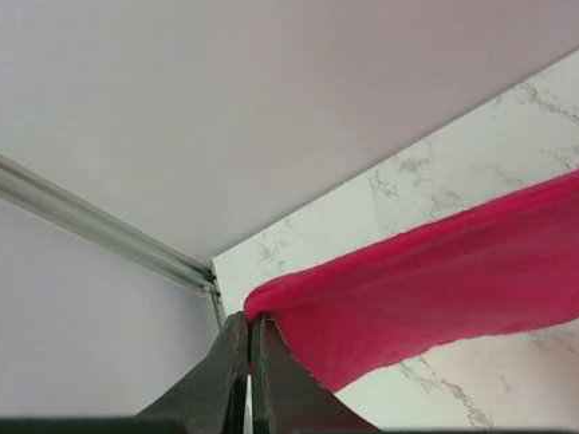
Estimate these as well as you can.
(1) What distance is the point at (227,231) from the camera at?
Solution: 76 centimeters
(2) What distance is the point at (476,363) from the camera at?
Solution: 56 centimeters
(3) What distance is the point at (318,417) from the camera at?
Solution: 8 centimeters
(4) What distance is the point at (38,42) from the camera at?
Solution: 45 centimeters
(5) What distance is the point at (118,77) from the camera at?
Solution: 50 centimeters
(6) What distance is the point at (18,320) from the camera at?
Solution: 48 centimeters
